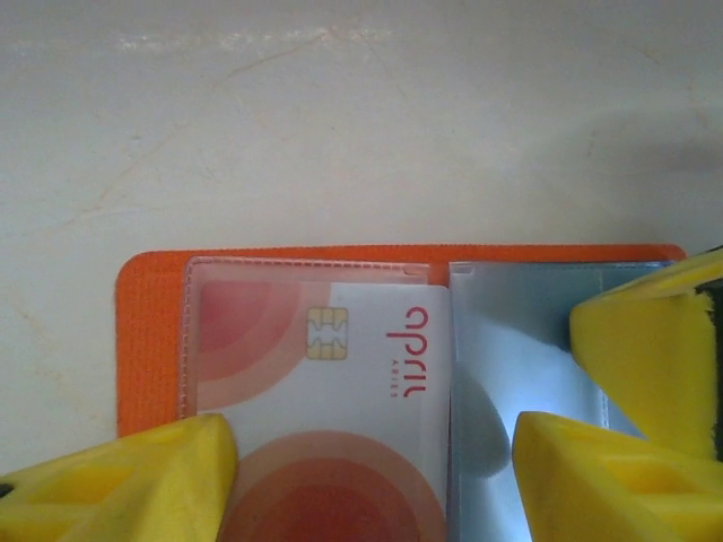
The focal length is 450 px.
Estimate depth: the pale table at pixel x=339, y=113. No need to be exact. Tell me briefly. 0.10 meters from the camera.
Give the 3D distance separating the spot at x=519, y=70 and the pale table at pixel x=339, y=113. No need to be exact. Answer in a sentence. It's about 0.05 meters.
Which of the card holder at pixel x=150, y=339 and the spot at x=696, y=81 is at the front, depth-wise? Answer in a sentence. The closer one is the card holder at pixel x=150, y=339.
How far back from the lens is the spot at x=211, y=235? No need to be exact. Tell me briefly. 0.10 meters.
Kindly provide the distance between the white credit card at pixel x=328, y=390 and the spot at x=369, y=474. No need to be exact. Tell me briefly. About 0.02 meters.
